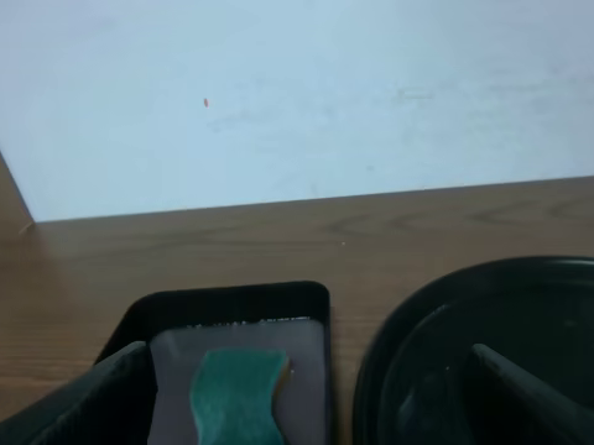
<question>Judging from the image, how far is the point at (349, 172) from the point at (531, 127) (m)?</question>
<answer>0.264</answer>
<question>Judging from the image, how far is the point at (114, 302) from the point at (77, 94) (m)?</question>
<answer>0.318</answer>
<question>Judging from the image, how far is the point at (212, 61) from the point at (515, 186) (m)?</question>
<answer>0.469</answer>
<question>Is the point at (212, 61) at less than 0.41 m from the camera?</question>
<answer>no</answer>
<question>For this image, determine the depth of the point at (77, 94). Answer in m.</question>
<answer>0.582</answer>
